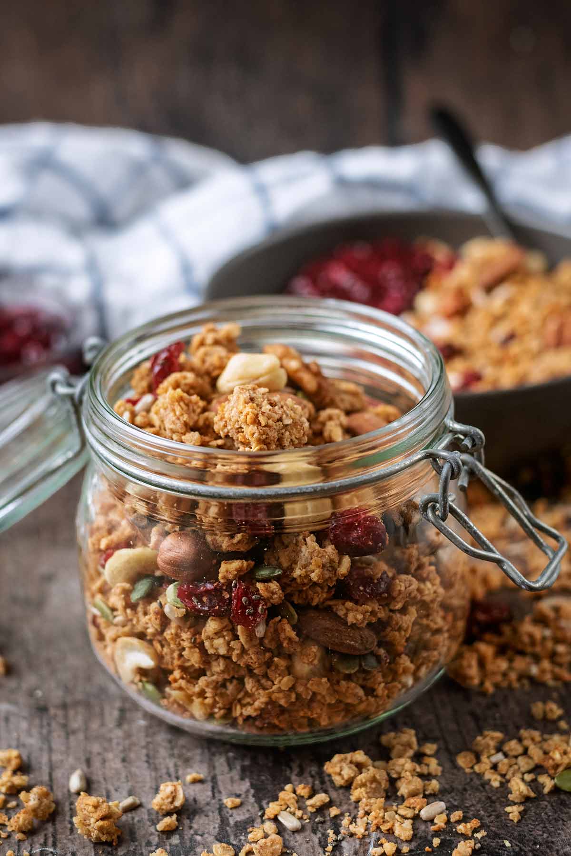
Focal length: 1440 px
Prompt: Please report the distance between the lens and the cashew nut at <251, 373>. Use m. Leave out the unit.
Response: 0.369

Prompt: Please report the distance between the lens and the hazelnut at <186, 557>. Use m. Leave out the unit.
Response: 0.346

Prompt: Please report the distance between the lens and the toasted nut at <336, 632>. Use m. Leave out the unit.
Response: 0.347

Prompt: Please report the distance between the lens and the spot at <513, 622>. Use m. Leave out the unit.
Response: 0.424

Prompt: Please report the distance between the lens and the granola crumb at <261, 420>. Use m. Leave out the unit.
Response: 0.348

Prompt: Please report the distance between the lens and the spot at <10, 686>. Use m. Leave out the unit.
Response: 0.410

